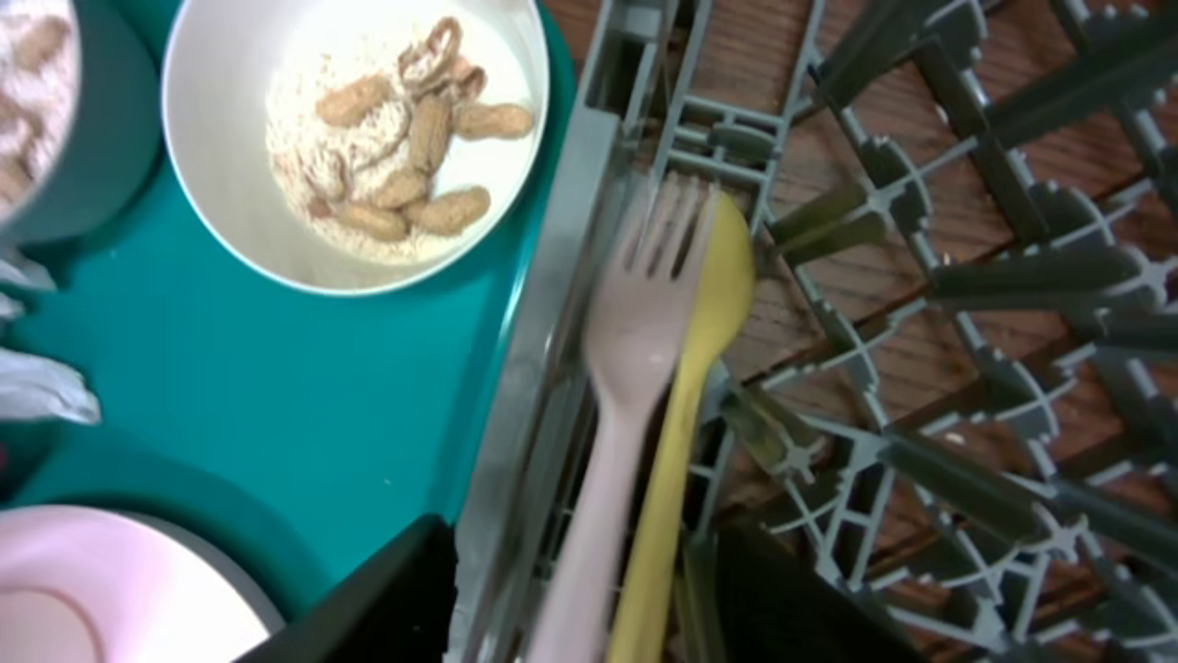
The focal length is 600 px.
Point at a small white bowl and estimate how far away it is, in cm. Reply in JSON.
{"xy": [234, 37], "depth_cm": 19.2}
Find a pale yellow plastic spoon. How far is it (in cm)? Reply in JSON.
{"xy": [726, 279], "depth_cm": 17.6}
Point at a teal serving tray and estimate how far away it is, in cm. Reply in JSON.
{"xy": [297, 402], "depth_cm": 22.6}
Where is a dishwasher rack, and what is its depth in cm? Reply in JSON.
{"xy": [1020, 523], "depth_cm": 11.9}
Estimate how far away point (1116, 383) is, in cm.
18.7
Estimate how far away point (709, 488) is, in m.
0.196
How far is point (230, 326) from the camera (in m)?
0.229
